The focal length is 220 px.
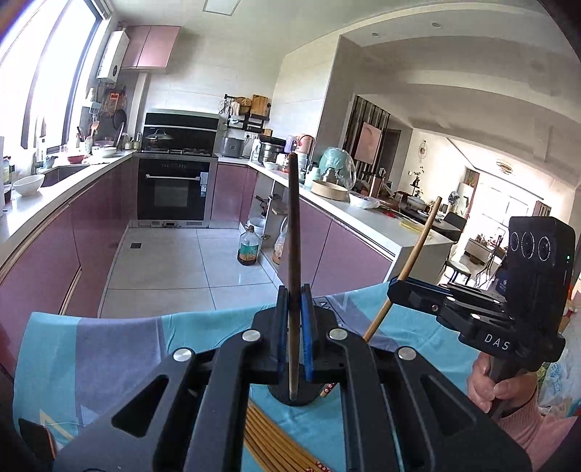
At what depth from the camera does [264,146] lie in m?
2.060

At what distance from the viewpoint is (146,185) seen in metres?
1.855

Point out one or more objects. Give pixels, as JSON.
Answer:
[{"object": "blue cloth", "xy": [109, 349]}, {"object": "dark chopstick", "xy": [293, 232]}]

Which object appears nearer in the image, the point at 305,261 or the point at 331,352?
the point at 331,352

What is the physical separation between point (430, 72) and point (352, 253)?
2.331 m

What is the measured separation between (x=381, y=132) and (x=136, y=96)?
3.926 meters

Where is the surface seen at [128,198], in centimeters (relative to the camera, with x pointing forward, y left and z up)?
(178.8, 164.4, 36.7)

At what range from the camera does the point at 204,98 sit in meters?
2.172

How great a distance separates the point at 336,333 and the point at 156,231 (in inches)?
95.50

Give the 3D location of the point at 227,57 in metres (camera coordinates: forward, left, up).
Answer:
(2.013, 0.793, 2.174)

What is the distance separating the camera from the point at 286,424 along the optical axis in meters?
0.231

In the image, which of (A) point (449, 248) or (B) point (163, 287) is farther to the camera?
(B) point (163, 287)

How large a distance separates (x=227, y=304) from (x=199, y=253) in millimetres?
688

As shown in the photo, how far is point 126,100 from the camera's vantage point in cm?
167.7

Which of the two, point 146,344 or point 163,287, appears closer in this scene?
point 146,344

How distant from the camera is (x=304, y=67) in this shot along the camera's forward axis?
6.167 ft

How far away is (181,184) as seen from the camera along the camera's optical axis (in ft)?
6.692

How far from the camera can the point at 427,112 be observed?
2962 mm
